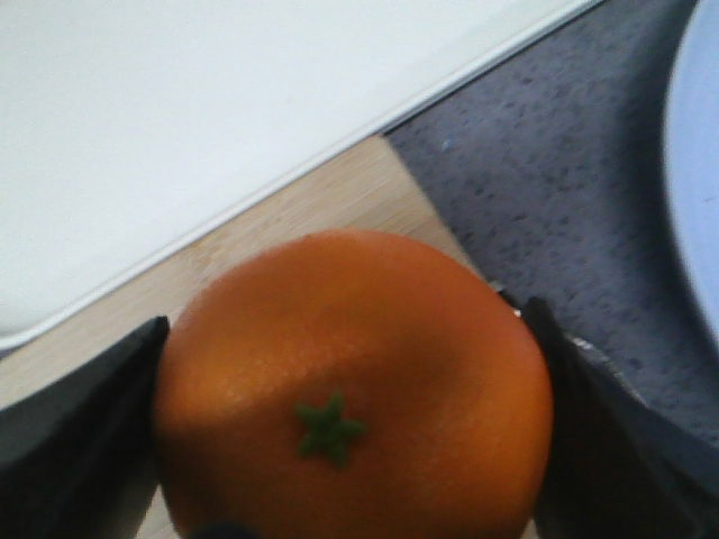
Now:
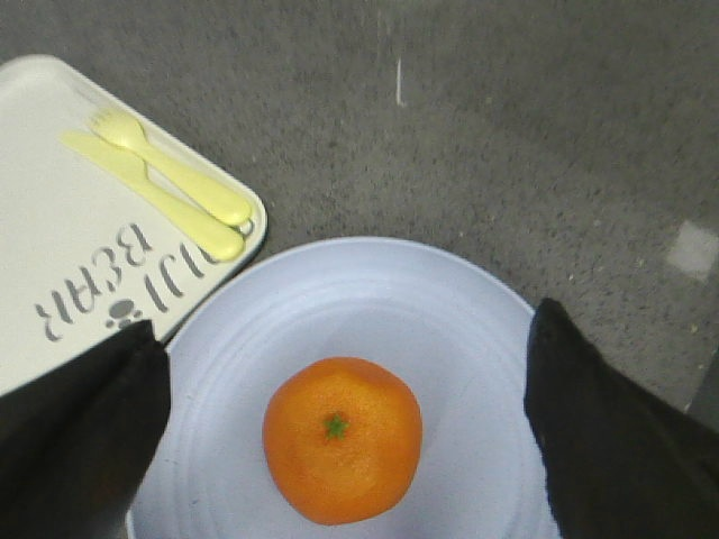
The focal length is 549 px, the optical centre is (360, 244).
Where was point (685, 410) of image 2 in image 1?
out of view
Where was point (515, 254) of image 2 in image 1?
out of view
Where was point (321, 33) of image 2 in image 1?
out of view
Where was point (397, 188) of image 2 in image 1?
out of view
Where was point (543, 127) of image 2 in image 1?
out of view
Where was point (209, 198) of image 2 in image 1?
out of view
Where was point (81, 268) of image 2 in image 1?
out of view
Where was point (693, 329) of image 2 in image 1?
out of view
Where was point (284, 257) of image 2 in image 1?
out of view
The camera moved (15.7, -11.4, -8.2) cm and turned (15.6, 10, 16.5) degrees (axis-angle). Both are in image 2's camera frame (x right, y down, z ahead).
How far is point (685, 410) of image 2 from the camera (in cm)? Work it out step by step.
In image 1: out of view, so can't triangulate
Estimated depth: about 29.4 cm
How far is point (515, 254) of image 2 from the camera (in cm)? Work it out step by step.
In image 1: out of view, so can't triangulate
Estimated depth: about 34.8 cm
